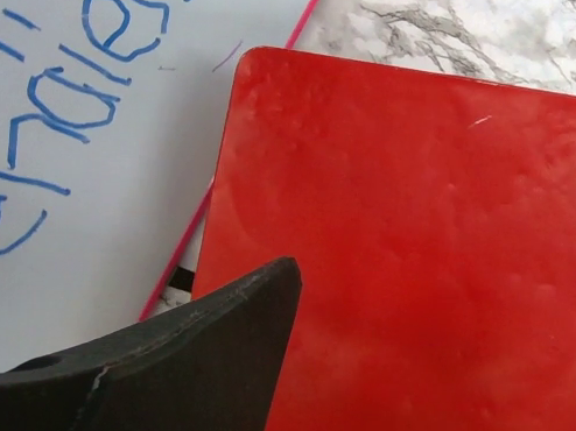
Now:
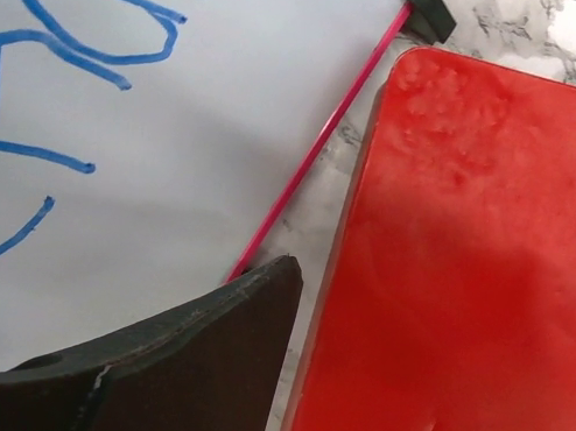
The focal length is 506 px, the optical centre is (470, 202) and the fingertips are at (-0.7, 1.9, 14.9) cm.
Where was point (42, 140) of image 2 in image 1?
[40, 175]
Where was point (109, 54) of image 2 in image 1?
[76, 123]
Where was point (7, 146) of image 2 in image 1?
[20, 179]
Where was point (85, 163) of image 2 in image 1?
[65, 189]
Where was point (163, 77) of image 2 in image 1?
[109, 134]
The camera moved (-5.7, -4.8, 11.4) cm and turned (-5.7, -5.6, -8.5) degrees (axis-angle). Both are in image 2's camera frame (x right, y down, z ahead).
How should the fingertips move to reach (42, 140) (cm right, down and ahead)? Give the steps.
Match in image 1: (40, 175)
Lens distortion: small
With the camera's turn undone = (40, 175) rotated by (5.7, 5.6, 8.5) degrees = (124, 72)
Parallax in x = 124 - 42 = 82 px
Pixels from centre = 124 - 470 = -346 px
Depth = (focal length · move right - pixels from centre · move ahead) / parallax = (506 · (-5.7) - (-346) · 11.4) / 82 = (-2884.2 - (-3944.4)) / 82 = 1060.2 / 82 = 12.9 cm
Right of the camera ≈ -11.1 cm
Down from the camera ≈ -1.6 cm
From the fingertips = (right, down, depth) - fingertips = (-11.1, -1.6, 12.9) - (-0.7, 1.9, 14.9) = (-10.4, -3.5, -2.0) cm
Between the fingers? no
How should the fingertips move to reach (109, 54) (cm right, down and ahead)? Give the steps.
Match in image 1: (76, 123)
Lens distortion: too large to triangulate
Depth by eye ≈ 13.9 cm
Right of the camera ≈ -10.1 cm
Down from the camera ≈ -4.1 cm
From the fingertips = (right, down, depth) - fingertips = (-10.1, -4.1, 13.9) - (-0.7, 1.9, 14.9) = (-9.4, -6.0, -1.0) cm
Between the fingers? no
